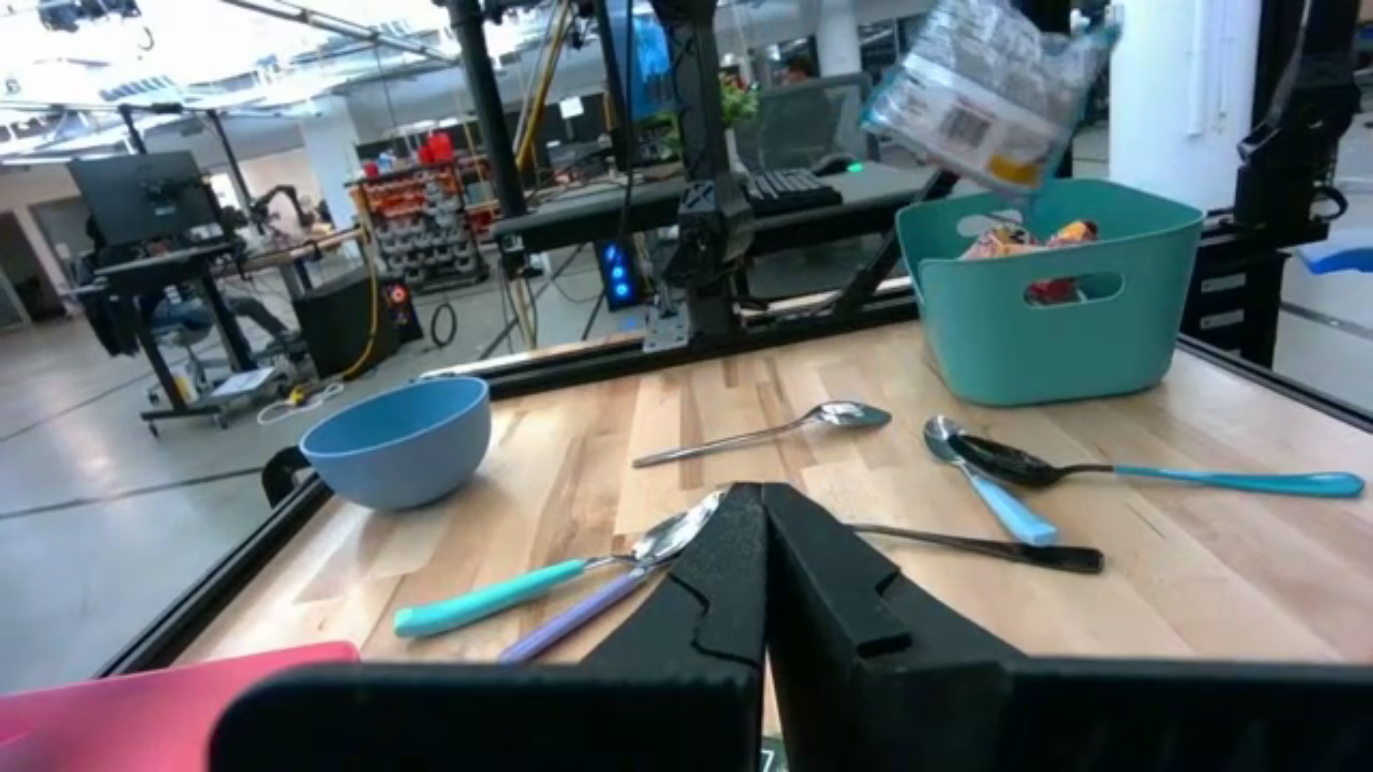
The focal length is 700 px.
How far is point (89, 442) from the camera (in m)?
3.36
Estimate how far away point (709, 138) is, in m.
0.68
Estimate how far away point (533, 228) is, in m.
1.17
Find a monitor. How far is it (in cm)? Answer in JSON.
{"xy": [151, 200], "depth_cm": 305.9}
